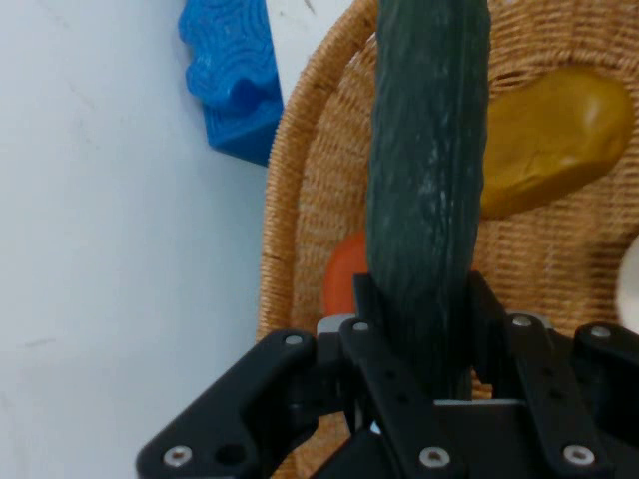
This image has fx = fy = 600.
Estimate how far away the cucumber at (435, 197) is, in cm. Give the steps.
Actual size ≈ 3.3 cm
Edge pixels: (368, 193), (479, 200)
Size in pixels = √((479 − 368)² + (200 − 193)²) = 111 px
Depth = focal length × actual size / size in pixels = 600 × 3.3 / 111 = 17.8 cm
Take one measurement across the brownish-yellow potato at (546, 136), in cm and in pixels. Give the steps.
Actual size ≈ 5.6 cm
Edge pixels: (524, 87), (572, 191)
Size in pixels = √((572 − 524)² + (191 − 87)²) = 115 px
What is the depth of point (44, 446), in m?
0.42
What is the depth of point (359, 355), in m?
0.13
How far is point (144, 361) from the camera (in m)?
0.49
